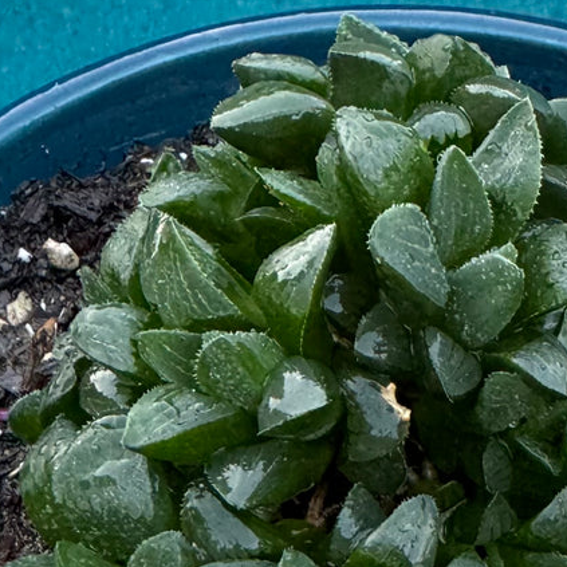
From this vantage point, how far off is the rosette of leaves, in millimeters? Roughly is fine.
That's 340 mm.

depth of the green succulent leaf at pixel (99, 492)
Measure in millimeters. Roughly is fine.
Looks like 336 mm.

So how far is the green succulent leaf at pixel (99, 492) from the rosette of leaves at pixel (343, 381), in millimeters? Roughly is fine.
46 mm

